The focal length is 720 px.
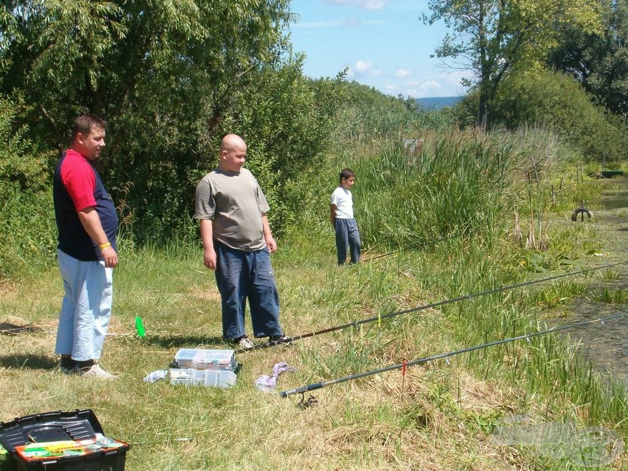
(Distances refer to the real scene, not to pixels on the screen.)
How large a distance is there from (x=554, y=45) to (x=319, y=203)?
24.3m

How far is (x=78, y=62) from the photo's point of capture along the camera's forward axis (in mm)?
9859

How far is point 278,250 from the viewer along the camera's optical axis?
1136 cm

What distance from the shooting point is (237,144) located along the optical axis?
5406 mm

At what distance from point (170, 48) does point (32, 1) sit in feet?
6.19

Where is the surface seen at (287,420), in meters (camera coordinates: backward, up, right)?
(-4.44, -1.13, -0.16)

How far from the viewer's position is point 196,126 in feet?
38.6

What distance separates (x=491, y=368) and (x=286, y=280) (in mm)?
3391

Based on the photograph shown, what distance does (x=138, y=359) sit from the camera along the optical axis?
5.48 metres

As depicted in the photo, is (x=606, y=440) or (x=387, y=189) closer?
(x=606, y=440)

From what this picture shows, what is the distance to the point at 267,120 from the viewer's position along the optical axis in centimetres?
1216

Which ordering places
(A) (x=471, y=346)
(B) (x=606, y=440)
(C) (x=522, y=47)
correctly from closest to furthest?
1. (B) (x=606, y=440)
2. (A) (x=471, y=346)
3. (C) (x=522, y=47)

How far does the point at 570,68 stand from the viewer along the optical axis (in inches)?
1768

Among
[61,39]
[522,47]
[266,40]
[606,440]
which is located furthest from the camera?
[522,47]

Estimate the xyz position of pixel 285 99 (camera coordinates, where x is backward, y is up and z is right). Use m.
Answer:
(-12.41, 2.33, -0.49)

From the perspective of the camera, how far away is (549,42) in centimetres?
3388

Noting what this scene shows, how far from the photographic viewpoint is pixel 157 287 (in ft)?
26.6

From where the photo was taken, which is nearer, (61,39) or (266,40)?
(61,39)

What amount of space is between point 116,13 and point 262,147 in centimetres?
321

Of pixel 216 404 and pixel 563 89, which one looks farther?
pixel 563 89

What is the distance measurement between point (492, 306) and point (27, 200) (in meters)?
5.92

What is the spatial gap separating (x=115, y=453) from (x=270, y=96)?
944 cm

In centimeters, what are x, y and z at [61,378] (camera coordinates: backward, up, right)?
(-492, -97, -171)
